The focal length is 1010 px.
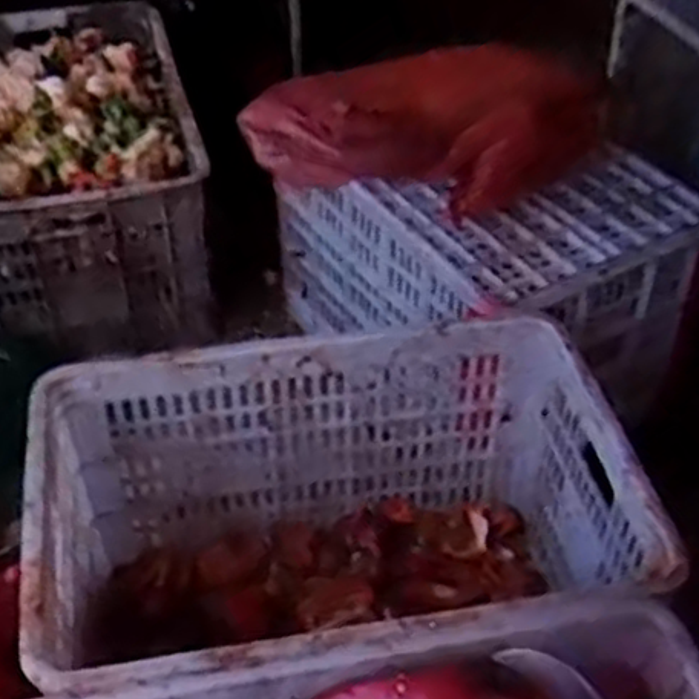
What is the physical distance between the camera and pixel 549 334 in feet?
3.232

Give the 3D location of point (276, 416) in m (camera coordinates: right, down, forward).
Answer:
(-0.074, 0.069, 1.019)

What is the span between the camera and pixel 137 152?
4.194ft

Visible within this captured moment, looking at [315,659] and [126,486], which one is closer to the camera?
[315,659]

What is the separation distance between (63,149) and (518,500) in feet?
2.337

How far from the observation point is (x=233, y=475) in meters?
1.057

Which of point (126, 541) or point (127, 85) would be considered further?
point (127, 85)

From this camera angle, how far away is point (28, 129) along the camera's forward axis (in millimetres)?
1306

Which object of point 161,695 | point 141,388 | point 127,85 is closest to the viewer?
point 161,695

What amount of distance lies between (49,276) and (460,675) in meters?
0.774

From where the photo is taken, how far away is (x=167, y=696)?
0.688 m

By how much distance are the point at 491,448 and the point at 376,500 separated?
0.453 ft

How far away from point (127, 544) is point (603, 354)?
0.581 meters

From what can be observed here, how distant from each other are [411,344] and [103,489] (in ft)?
1.158

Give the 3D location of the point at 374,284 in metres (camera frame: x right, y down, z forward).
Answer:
(0.030, -0.075, 1.206)

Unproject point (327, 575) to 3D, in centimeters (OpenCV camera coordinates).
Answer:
(-2.4, 24.5, 107.5)

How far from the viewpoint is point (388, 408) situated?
105.9cm

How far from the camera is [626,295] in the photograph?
1132 millimetres

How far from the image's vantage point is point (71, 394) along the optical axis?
0.943 m

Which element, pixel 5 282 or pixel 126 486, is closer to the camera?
pixel 126 486

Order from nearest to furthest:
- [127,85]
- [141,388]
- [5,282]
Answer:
[141,388], [5,282], [127,85]

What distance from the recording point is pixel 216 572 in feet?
3.533

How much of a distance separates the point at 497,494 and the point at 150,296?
0.508m
